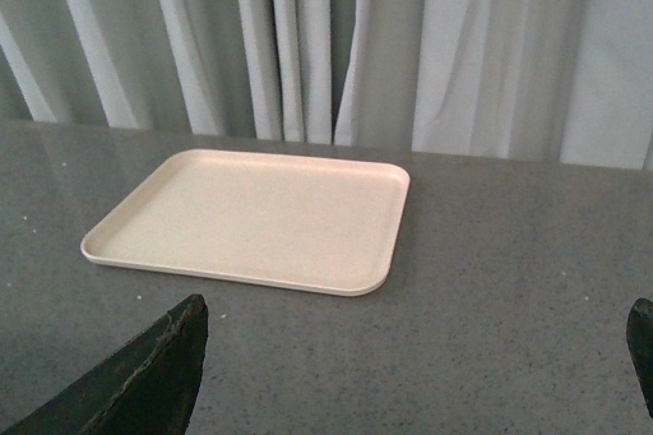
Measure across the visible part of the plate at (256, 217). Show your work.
Physical span: about 30.6 cm
Opposite edges: (125, 198), (397, 234)
Span in pixels = sqrt((397 - 125)^2 + (234 - 198)^2) = 274 px
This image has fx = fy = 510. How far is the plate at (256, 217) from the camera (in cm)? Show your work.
Distance = focal length * physical span / span in pixels = 510 * 30.6 / 274 = 57.0 cm
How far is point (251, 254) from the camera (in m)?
0.50
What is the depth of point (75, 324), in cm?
42.4
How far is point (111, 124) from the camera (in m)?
0.76
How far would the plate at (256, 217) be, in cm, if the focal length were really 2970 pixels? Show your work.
Distance = focal length * physical span / span in pixels = 2970 * 30.6 / 274 = 331.7 cm
